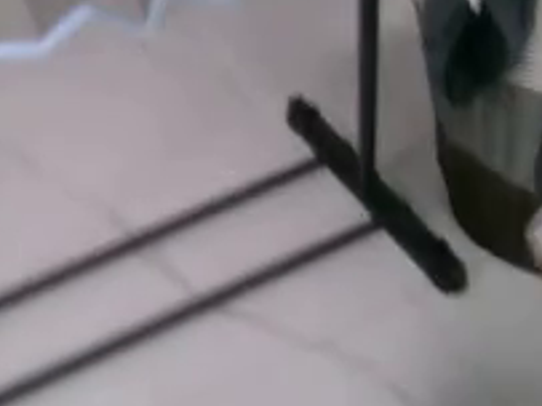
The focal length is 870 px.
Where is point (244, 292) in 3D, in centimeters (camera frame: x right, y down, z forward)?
(-3.9, 11.6, 115.0)

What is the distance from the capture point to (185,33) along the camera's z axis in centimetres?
153.4

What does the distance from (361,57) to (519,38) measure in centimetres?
25.6

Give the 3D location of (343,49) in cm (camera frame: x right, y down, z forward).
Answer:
(11.7, -25.9, 147.2)

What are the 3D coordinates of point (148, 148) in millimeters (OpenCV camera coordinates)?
(-194, -86, 1341)

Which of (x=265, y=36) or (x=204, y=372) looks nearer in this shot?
(x=204, y=372)

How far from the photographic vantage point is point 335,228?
3.985 ft

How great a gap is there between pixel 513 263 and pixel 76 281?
0.57m

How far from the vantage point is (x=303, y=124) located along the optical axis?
1324mm

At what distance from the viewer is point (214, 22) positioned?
1548mm

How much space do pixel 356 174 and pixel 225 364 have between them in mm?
340

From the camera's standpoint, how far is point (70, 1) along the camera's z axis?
153.4 centimetres

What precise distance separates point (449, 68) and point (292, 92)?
0.56 metres

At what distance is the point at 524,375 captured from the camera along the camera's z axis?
1066mm

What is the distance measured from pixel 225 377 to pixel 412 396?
8.59 inches

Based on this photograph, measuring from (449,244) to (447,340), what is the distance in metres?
0.14

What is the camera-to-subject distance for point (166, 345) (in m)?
1.10

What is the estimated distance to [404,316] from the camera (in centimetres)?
112.3

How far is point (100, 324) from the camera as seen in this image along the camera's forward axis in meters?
1.13
